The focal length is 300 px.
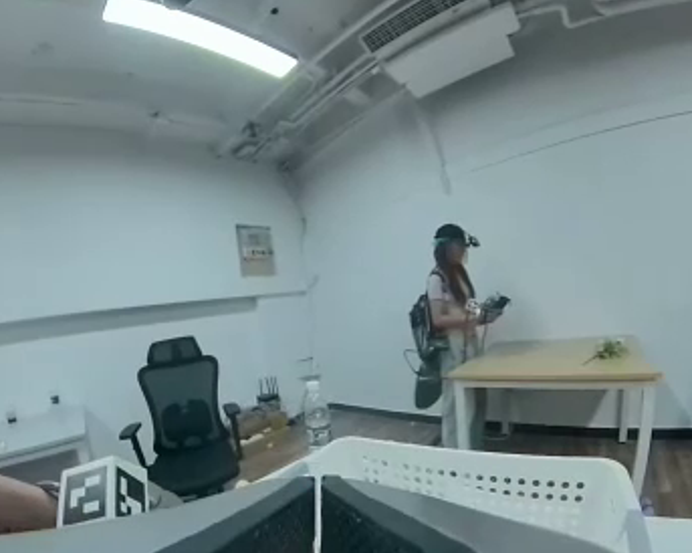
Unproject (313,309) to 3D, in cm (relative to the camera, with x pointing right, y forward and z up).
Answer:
(-38.4, 362.5, -39.3)

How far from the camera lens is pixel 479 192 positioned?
2.411 m

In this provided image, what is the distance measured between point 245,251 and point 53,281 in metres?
1.789

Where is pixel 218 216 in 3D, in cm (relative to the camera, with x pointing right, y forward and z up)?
(-125.8, 293.8, 62.5)

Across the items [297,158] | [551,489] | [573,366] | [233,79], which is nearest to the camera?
[551,489]

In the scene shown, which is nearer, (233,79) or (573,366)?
(573,366)

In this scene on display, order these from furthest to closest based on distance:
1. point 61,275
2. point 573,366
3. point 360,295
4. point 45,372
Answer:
point 360,295, point 61,275, point 45,372, point 573,366

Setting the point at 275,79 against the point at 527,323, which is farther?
the point at 275,79

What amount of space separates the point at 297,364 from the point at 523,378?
2550 mm

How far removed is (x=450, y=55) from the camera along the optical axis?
6.636ft

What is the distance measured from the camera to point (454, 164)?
2.536m

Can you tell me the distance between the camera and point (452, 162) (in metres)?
2.549

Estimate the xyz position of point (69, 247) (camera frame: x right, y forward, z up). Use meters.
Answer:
(-2.127, 1.875, 0.314)

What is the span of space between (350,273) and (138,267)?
2.039m

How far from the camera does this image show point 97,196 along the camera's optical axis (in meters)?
2.100

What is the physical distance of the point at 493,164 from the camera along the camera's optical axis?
7.664 feet

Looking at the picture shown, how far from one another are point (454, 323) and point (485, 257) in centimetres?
82.6

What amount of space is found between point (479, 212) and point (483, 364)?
1290 millimetres

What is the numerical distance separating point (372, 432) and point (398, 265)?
5.214 feet

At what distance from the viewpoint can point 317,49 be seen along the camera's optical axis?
8.023 ft

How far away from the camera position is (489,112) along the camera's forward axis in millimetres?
2328

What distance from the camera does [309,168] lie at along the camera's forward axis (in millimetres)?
3630

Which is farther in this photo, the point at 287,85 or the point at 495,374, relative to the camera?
the point at 287,85
